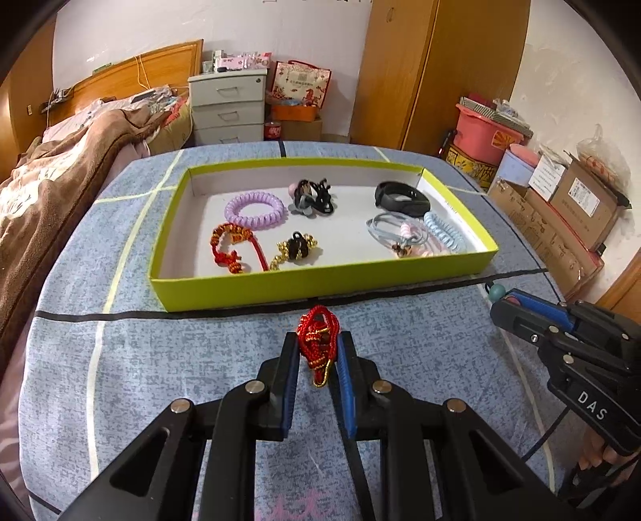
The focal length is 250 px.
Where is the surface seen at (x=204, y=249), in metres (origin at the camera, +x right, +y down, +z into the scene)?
(-0.088, -0.021, 0.179)

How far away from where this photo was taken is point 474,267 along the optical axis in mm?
187

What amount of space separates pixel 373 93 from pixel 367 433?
4.952 ft

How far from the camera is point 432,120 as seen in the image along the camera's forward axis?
82.9 cm

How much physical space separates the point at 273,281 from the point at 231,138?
1.285 m

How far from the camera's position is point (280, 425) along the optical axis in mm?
62

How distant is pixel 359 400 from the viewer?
72 millimetres

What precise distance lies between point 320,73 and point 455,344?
1602 mm

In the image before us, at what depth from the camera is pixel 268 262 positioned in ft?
0.580

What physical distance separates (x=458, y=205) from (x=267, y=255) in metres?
0.202

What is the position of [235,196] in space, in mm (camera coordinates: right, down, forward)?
(-82, -80, 230)

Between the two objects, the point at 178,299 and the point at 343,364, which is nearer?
the point at 343,364

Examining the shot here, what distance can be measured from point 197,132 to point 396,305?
1330 mm

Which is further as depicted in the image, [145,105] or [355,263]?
[145,105]

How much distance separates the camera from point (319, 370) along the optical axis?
11.9 cm

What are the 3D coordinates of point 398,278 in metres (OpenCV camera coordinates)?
(0.056, 0.002, 0.165)

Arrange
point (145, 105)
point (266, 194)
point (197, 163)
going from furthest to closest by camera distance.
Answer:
1. point (145, 105)
2. point (197, 163)
3. point (266, 194)

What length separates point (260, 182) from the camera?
0.779 feet

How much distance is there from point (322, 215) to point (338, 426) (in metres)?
0.172

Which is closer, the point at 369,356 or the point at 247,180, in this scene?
the point at 369,356

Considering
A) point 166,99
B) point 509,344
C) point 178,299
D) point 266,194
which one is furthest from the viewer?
point 166,99

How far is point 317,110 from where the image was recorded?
1326 millimetres

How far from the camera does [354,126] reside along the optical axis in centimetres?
146.0
